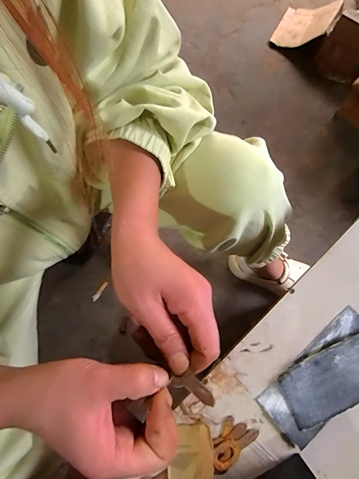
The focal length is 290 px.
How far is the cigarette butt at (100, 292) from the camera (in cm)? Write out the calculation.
Endpoints: (107, 281), (91, 301)
Actual span ≈ 6.5 cm
Apparent span = √((107 - 91)² + (301 - 281)²) = 26 px
Depth = focal length × actual span / apparent span = 290 × 6.5 / 26 = 72.5 cm
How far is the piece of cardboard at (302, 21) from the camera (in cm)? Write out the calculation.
Endpoints: (269, 42), (343, 0)
Actual span ≈ 27.4 cm
Apparent span = √((343 - 269)² + (42 - 0)²) = 85 px
Depth = focal length × actual span / apparent span = 290 × 27.4 / 85 = 93.5 cm
